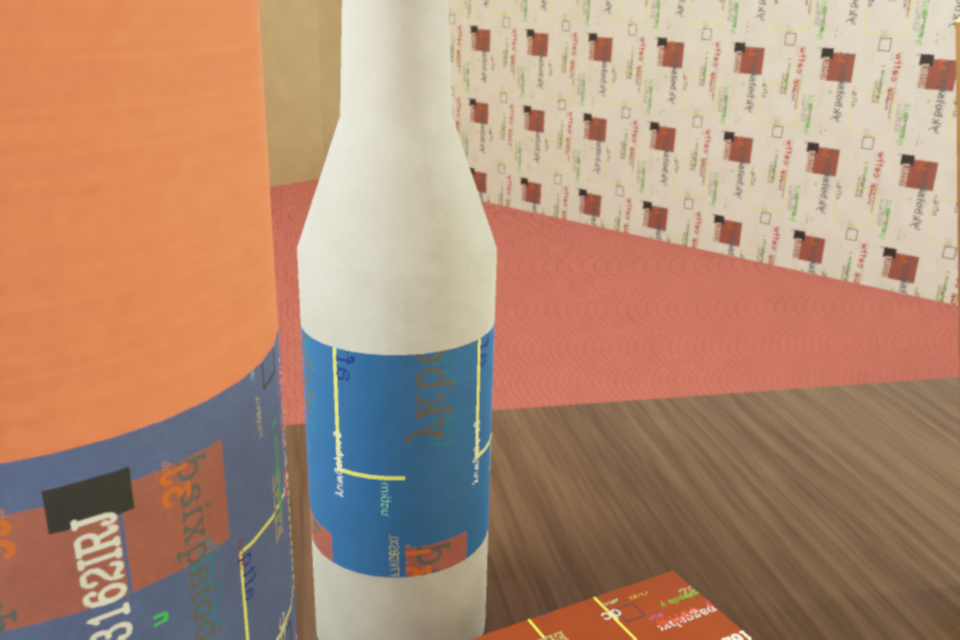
Input: Is the distance from the camera to pixel (76, 455) smaller than the distance from the camera to pixel (656, 362)?
Output: Yes
Input: Where along the depth axis is pixel (574, 513), counting from the camera, in cm? Number only.
Output: 38.7
Input: Which sits closer to the camera, pixel (2, 550) or pixel (508, 69), in this frame?
Output: pixel (2, 550)
Input: How far away from the viewer does pixel (877, 415) sit, in cm? Number only.
Output: 48.4
